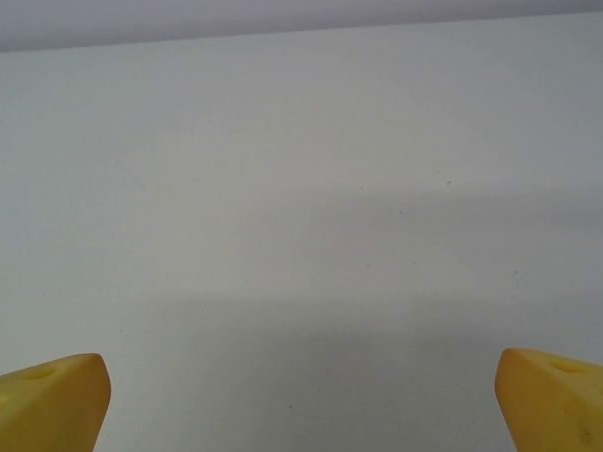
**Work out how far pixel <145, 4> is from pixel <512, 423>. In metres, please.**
0.447 m

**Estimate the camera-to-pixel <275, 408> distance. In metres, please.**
0.152 m

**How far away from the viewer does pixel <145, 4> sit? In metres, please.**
0.385 m

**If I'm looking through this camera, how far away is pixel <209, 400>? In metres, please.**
0.155 m

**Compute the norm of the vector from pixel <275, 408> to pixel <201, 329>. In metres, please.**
0.049 m

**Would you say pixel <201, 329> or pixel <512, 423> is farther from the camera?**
pixel <201, 329>

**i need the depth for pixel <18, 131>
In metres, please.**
0.294 m

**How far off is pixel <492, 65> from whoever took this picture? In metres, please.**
0.309 m

